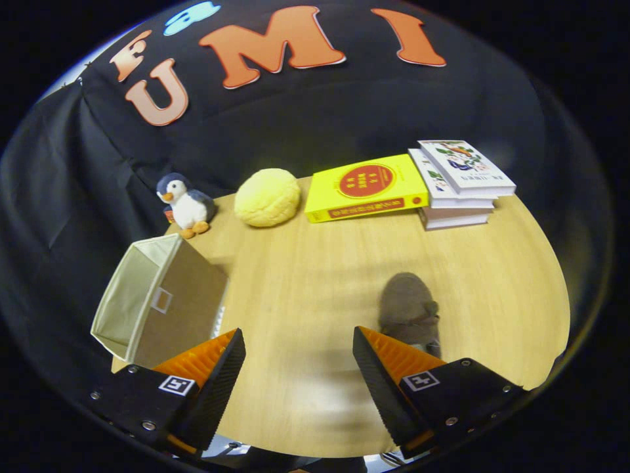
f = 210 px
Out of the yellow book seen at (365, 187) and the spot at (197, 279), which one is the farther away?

the yellow book seen at (365, 187)

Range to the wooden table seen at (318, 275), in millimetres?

396 millimetres

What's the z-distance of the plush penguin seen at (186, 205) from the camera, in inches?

21.7 inches

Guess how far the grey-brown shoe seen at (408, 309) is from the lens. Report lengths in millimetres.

239 millimetres

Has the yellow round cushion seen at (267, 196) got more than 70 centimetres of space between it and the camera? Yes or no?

no

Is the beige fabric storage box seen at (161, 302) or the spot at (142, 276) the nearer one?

the beige fabric storage box seen at (161, 302)

